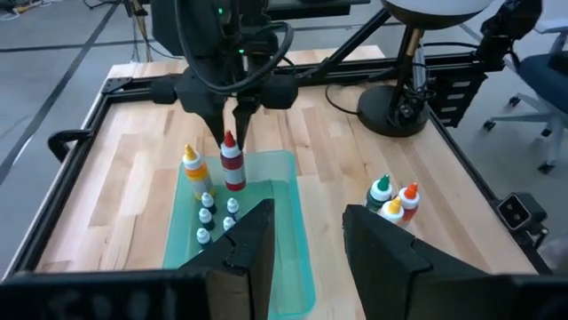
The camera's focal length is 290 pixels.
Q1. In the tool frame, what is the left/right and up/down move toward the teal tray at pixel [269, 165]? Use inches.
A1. 1.8 left and 5.4 down

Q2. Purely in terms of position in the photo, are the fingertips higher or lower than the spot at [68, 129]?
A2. lower

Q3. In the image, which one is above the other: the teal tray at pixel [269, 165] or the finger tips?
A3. the teal tray at pixel [269, 165]

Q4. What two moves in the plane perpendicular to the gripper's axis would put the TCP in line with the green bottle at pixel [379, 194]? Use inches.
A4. 4.5 right and 4.6 down

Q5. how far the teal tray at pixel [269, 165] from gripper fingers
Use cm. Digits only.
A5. 44.3

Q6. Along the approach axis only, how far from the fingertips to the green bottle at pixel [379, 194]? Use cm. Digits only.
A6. 25.7

